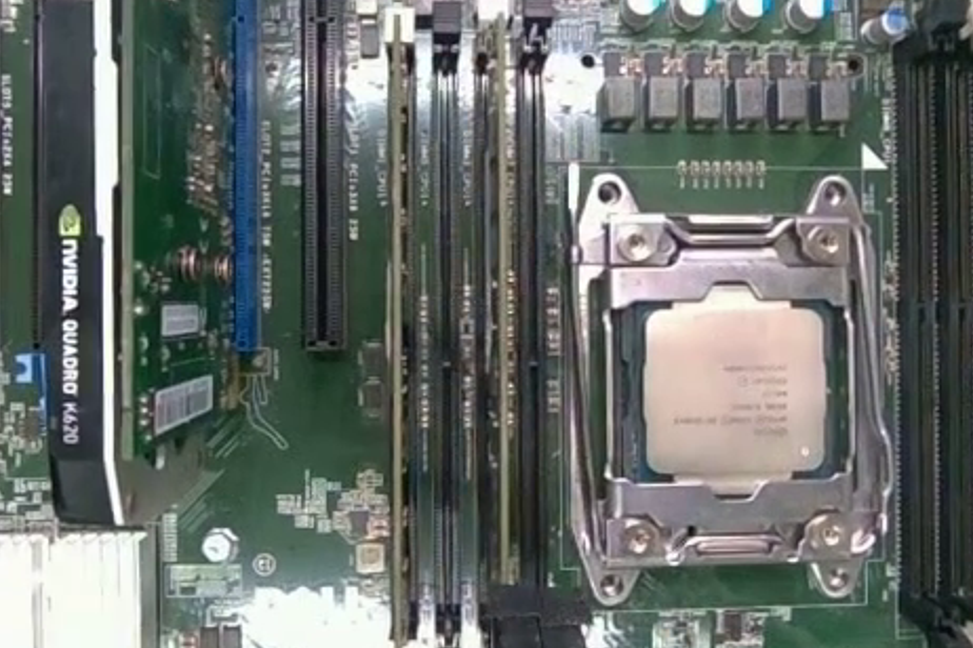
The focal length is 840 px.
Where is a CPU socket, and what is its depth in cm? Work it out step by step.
Position in the image: (731, 388)
Edges: (567, 386), (878, 377)
Span in the image = √((878 − 567)² + (386 − 377)²) = 311 px
Real span ≈ 7.6 cm
Depth = focal length × real span / span in the image = 840 × 7.6 / 311 = 20.5 cm
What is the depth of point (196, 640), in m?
0.196
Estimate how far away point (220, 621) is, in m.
0.196
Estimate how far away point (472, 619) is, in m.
0.197
